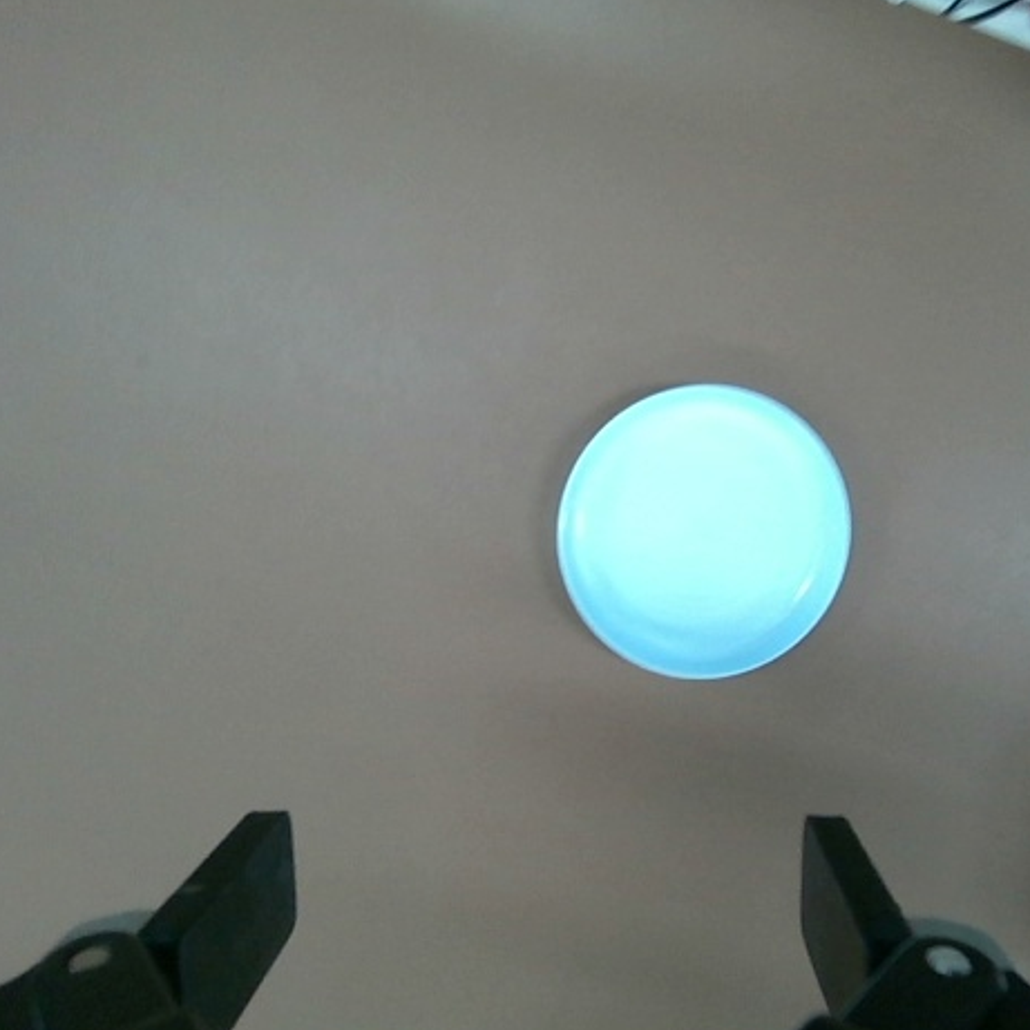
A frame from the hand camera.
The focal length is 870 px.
Input: Is the light blue plate at (702, 528)'s width under 30 cm? (yes/no)
Output: Yes
Input: Let me know the depth of the light blue plate at (702, 528). Roughly is fine.
Output: Approx. 56 cm
